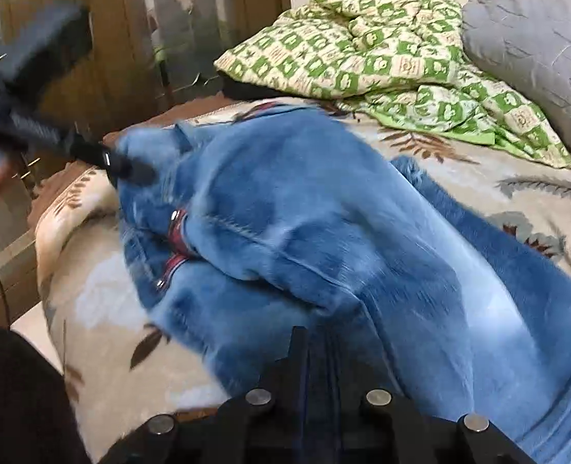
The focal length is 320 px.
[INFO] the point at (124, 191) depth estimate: 18 cm
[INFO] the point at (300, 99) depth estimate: 54 cm
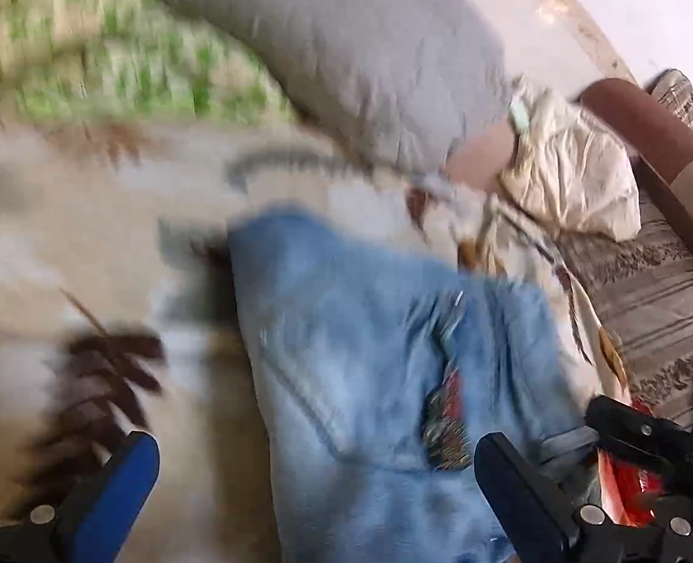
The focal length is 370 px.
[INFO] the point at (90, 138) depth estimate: 25 cm
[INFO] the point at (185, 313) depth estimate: 20 cm
